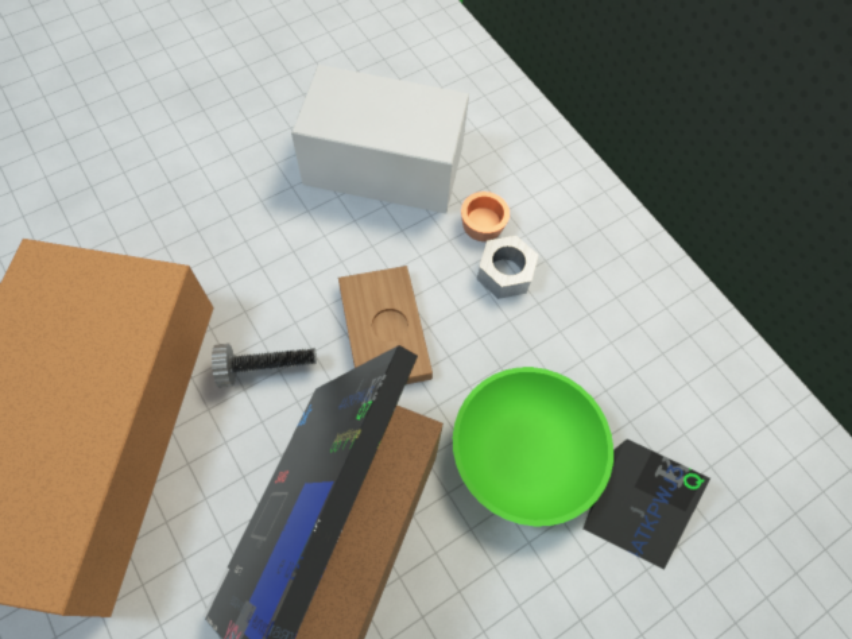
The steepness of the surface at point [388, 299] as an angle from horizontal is 0 deg.
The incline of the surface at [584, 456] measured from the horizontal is 43 deg.
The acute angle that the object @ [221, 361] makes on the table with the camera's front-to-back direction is 78 deg.
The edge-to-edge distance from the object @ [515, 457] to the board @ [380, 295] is 3 cm.
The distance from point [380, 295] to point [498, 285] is 7 cm.
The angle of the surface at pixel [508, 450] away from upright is 90 deg.
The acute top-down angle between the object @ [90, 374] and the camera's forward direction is 5 deg.
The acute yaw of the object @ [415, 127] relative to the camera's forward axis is 82 deg.
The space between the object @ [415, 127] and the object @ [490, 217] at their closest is 1 cm.
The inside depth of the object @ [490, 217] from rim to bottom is 1 cm.
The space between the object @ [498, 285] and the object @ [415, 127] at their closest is 4 cm.
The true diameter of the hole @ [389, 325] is 2 cm.
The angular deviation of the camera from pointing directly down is 25 deg.
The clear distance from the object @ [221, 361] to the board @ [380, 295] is 2 cm.
